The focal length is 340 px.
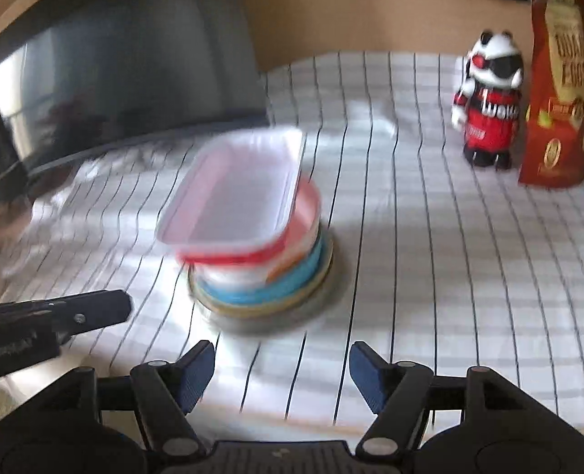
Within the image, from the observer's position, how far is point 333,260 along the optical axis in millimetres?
347

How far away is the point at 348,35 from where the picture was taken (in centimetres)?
54.5

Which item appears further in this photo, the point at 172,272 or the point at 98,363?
the point at 172,272

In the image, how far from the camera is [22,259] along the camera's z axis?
1.942 feet

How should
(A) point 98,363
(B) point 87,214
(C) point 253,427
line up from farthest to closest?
(B) point 87,214 → (A) point 98,363 → (C) point 253,427

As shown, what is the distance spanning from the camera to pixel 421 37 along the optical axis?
510 mm

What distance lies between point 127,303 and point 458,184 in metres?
0.514

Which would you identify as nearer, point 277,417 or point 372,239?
point 277,417

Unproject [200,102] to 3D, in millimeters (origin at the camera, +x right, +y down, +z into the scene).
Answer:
(-158, -241, 555)

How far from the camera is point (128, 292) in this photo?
1.508 feet

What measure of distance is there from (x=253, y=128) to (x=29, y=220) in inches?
26.91

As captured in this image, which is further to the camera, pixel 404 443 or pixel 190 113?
pixel 190 113

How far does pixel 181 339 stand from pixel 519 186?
1.885 ft

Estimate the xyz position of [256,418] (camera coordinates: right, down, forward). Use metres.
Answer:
(-0.034, 0.177, 0.300)

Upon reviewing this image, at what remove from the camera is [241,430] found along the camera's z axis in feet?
0.988

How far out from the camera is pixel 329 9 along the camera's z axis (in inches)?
20.32

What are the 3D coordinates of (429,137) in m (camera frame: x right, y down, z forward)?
(0.253, -0.188, 0.576)

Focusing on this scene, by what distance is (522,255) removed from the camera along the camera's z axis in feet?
1.257

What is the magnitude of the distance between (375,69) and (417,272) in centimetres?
40.7

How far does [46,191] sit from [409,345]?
0.989 meters

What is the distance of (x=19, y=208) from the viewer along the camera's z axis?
0.773 metres

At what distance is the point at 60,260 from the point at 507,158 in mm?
856

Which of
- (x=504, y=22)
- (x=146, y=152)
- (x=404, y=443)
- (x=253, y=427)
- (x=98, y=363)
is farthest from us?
(x=146, y=152)
